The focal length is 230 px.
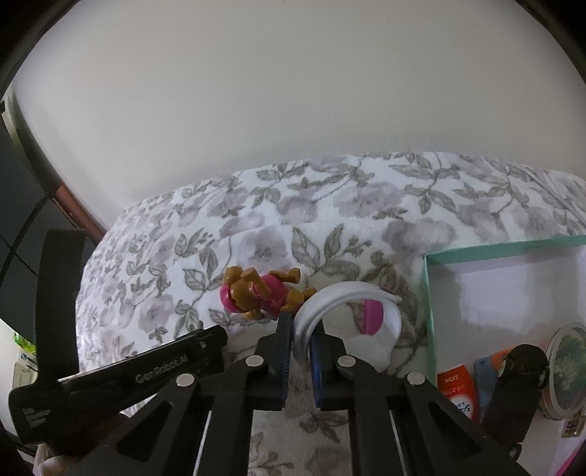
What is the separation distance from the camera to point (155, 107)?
1.072 ft

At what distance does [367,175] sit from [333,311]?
7.08 inches

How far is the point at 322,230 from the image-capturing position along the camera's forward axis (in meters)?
0.225

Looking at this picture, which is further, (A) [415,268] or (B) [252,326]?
(B) [252,326]

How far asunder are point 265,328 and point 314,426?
0.302 ft

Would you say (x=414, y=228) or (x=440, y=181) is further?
(x=440, y=181)

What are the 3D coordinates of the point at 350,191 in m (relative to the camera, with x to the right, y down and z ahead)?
(0.063, -0.078, 0.253)

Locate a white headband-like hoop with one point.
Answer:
(344, 293)

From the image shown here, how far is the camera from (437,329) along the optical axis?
5.24 inches

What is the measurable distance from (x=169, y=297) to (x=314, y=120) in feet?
1.058

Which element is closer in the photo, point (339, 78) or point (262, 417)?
point (262, 417)

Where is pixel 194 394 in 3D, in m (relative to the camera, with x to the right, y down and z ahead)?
(-0.035, 0.047, 0.061)

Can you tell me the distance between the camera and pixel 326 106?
0.271 m

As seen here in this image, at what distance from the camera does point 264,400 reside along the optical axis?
2.60 inches

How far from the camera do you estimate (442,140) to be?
0.242 m

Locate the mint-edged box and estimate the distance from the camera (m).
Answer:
(427, 293), 0.129 m

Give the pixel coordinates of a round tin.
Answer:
(566, 369)

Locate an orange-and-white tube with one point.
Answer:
[457, 392]

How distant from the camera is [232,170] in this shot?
0.415 metres

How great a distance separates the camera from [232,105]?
1.001ft

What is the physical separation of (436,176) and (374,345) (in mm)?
214
